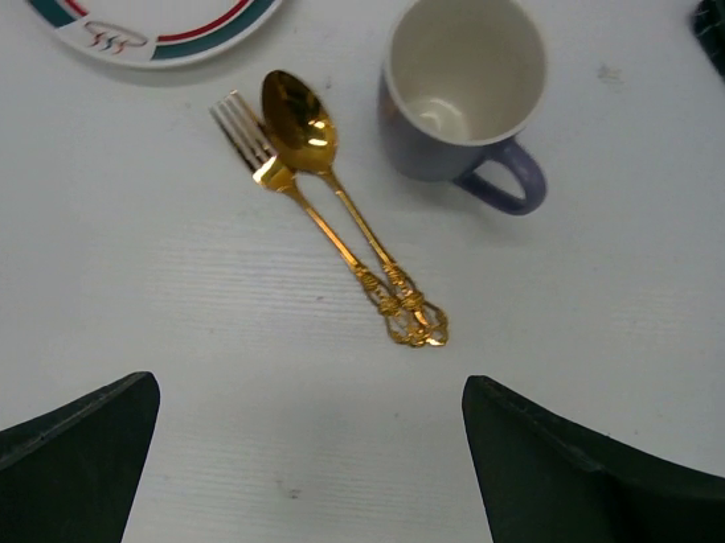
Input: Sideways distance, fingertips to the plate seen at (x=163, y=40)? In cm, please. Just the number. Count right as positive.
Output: -10.8
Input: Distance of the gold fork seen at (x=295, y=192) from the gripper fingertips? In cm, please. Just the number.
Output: 22.0
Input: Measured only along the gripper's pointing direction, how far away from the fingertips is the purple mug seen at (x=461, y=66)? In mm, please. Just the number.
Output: 219
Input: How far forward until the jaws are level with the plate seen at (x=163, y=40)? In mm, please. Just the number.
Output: 285
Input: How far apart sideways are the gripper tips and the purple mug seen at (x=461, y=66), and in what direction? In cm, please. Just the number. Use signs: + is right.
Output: 8.0
